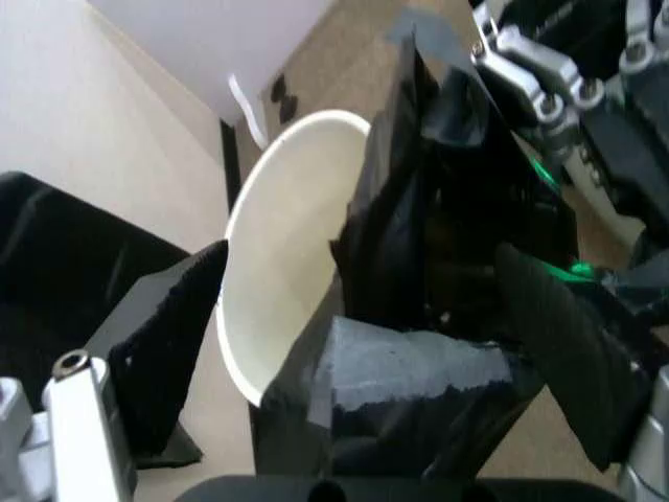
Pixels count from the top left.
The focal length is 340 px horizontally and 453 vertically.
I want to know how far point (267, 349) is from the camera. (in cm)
About 42.6 cm.

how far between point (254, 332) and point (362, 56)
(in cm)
About 56.9 cm.

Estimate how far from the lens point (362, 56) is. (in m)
About 0.784 m.

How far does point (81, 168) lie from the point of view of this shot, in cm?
About 56.0 cm.

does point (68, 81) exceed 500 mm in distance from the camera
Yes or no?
Yes.

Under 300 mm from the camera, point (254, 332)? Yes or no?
No.

